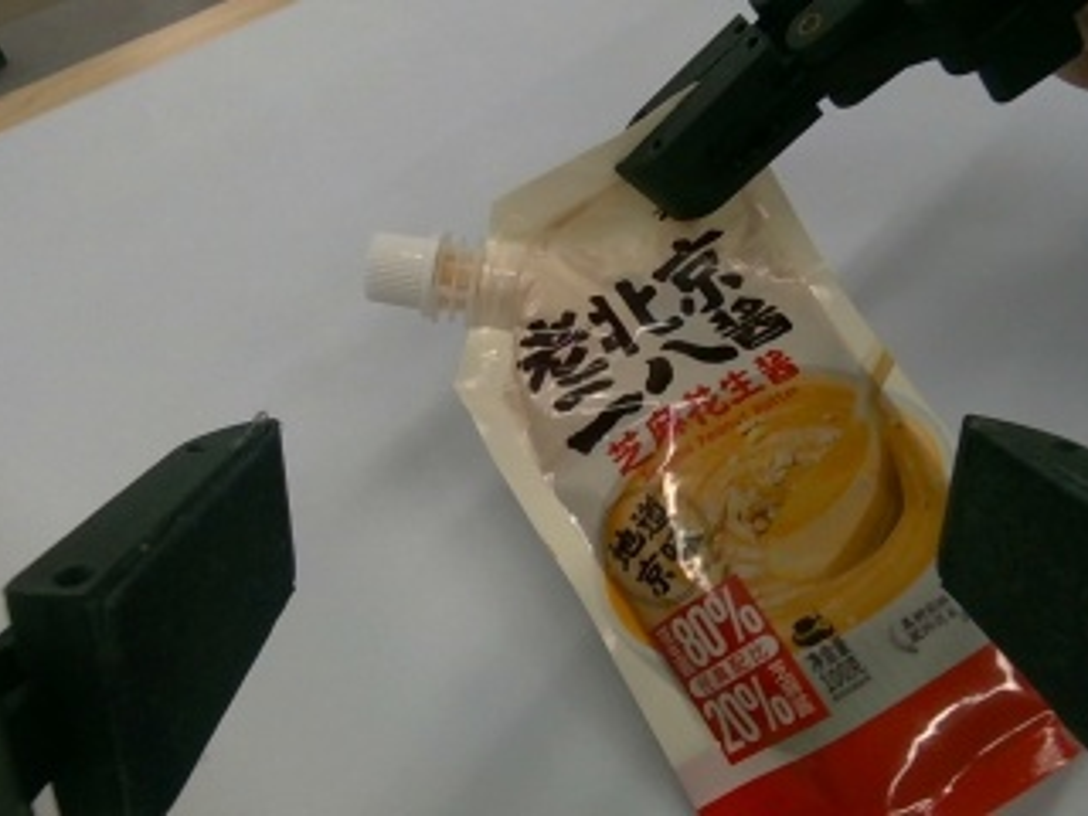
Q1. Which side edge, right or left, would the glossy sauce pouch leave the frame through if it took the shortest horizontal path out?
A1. right

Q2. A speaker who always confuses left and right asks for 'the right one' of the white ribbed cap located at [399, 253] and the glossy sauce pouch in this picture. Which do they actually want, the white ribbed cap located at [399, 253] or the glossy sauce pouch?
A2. the white ribbed cap

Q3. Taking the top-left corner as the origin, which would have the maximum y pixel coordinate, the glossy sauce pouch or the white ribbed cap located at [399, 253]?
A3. the glossy sauce pouch

